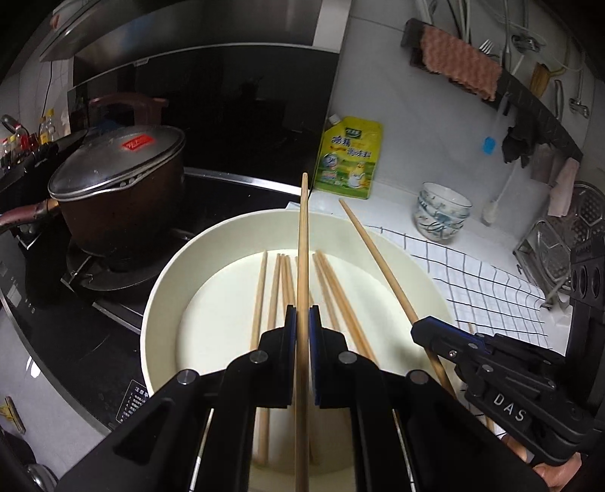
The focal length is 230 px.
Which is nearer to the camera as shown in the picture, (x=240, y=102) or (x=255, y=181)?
(x=240, y=102)

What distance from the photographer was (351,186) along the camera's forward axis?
490 millimetres

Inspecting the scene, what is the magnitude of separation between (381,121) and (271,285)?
0.411m

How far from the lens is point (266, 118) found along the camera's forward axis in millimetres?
386

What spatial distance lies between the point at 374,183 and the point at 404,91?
231 millimetres

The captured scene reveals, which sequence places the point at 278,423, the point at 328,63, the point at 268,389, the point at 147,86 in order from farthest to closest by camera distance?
1. the point at 147,86
2. the point at 328,63
3. the point at 278,423
4. the point at 268,389

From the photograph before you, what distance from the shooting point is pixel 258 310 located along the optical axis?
0.771 ft

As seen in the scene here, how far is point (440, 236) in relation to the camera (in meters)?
0.413

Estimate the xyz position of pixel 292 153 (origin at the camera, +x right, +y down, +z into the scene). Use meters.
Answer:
(-0.020, -0.199, 0.428)

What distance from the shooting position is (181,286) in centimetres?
20.9

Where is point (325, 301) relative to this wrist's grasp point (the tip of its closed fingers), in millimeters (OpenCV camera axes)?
(27, 19, 129)

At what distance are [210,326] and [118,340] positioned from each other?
127 mm

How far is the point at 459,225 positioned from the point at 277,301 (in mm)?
386

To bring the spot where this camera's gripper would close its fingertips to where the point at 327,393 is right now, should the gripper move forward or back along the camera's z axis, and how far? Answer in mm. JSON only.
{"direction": "back", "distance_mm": 64}

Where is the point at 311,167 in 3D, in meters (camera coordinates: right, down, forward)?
(0.018, -0.172, 0.442)

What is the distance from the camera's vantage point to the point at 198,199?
1.359 ft

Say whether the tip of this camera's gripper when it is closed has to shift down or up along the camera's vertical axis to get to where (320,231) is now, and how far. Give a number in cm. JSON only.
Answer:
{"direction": "up", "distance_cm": 6.4}

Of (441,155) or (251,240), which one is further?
(441,155)

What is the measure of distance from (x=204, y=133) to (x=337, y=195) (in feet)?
1.081

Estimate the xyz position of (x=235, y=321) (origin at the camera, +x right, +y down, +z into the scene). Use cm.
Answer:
(-6.8, 6.9, 22.4)

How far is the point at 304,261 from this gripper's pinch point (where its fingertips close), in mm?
35

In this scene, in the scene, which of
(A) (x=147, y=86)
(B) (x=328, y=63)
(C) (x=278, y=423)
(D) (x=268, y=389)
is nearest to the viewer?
(D) (x=268, y=389)

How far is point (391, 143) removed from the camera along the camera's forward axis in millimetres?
445

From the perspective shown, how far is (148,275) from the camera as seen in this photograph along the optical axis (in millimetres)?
224

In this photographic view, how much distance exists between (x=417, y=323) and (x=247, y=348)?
15.3 cm

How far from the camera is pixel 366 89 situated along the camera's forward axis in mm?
381

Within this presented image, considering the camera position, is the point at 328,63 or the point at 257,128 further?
the point at 257,128
